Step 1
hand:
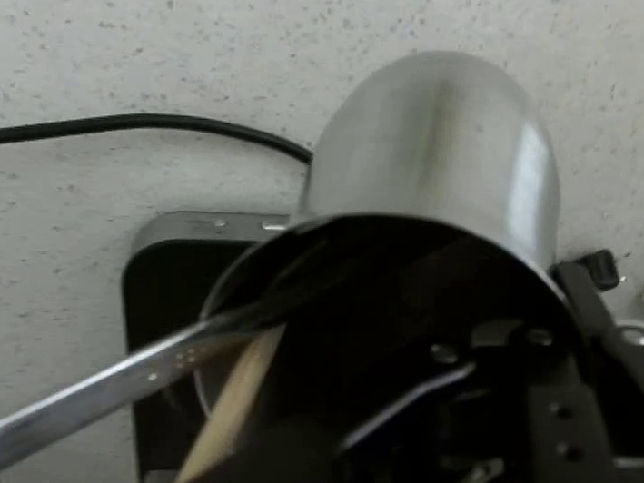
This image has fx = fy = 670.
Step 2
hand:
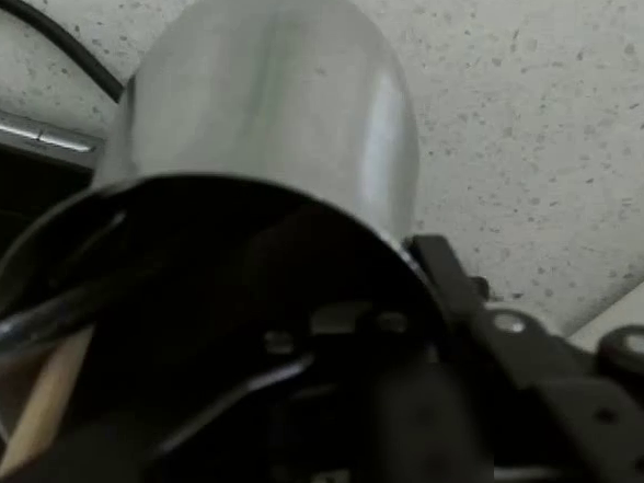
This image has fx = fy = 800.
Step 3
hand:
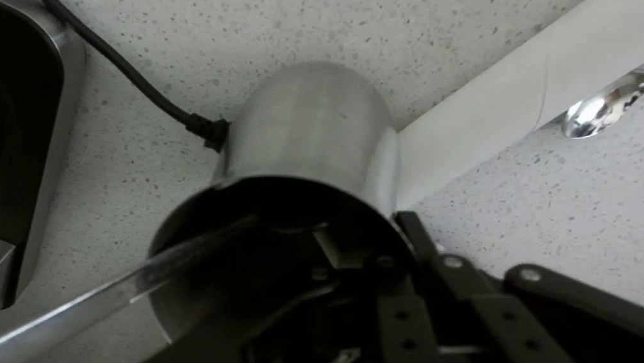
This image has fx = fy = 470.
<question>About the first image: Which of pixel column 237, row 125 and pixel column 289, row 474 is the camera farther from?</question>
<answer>pixel column 237, row 125</answer>
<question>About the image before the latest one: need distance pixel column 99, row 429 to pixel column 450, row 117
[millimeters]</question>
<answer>248</answer>
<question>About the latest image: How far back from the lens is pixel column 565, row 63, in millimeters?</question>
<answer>239</answer>
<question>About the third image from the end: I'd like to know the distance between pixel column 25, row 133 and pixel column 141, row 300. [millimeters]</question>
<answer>95</answer>
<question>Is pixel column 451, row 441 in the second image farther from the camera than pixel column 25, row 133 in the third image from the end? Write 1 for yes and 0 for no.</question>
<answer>0</answer>
